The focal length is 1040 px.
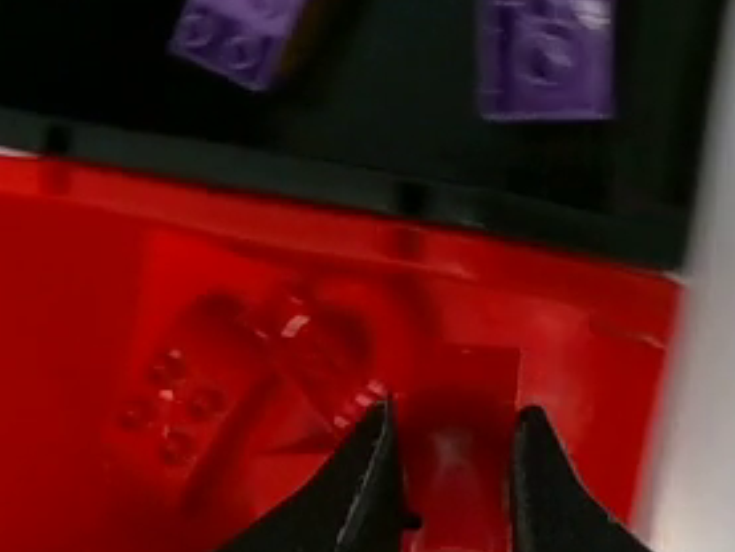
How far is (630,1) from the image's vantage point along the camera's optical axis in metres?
0.261

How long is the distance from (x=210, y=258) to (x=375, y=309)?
0.184ft

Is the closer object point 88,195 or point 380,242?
point 380,242

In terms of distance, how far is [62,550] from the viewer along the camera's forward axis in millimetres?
304

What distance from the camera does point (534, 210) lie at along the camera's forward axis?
222 mm

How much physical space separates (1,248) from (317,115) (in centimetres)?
9.4

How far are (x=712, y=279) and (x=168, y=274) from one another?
0.537 feet

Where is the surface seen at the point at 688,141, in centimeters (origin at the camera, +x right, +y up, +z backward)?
(7.7, 3.2, -24.3)

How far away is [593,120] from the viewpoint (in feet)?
0.881

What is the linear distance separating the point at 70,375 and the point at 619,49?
18.0cm

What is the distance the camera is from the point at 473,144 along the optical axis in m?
0.293

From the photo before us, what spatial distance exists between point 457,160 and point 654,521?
115 mm

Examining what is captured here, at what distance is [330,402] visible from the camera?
0.302 meters

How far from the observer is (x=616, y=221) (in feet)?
0.762

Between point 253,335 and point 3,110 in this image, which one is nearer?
point 3,110

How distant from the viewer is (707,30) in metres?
0.241

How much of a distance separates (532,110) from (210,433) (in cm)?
13.0

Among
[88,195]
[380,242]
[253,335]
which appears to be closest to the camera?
[380,242]

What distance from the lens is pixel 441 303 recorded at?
0.291m

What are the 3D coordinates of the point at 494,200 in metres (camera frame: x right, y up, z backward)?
(0.027, 0.016, -0.218)

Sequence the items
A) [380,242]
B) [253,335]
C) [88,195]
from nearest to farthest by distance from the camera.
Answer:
[380,242] < [88,195] < [253,335]

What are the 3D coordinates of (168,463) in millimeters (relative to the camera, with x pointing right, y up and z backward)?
(-57, -55, -314)
